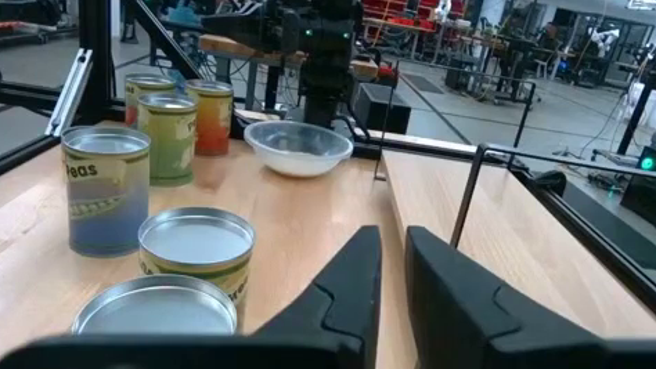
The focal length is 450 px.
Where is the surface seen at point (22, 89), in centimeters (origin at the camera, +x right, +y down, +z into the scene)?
(-50.1, -15.7, 75.1)

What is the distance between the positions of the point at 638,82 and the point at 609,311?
129.25 inches

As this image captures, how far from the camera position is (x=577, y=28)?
418.0 centimetres

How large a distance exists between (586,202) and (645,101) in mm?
774

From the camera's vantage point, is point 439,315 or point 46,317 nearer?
point 439,315

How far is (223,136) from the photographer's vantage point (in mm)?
652

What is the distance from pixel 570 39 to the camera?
13.804ft

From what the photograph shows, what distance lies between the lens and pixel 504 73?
422.7 centimetres

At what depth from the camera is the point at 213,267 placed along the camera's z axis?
25.1cm

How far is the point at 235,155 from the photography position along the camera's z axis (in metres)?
0.69

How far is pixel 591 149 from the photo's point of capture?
3.26 metres

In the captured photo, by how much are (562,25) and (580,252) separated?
454.0 cm

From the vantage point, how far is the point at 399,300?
0.41m

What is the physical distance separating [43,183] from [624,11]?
4951 mm

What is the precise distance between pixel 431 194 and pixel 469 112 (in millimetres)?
3448

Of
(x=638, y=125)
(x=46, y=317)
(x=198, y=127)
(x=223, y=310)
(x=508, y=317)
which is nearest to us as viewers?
(x=508, y=317)

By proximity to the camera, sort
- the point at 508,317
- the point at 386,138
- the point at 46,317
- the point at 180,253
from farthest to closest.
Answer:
1. the point at 386,138
2. the point at 46,317
3. the point at 180,253
4. the point at 508,317

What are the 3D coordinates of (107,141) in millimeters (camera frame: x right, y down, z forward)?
(-186, -36, 385)

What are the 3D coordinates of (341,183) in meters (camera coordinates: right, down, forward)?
(0.020, -0.002, 0.649)

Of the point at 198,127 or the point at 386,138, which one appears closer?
the point at 198,127

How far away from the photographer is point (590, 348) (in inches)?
1.51

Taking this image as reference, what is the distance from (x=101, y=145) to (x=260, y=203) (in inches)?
8.26
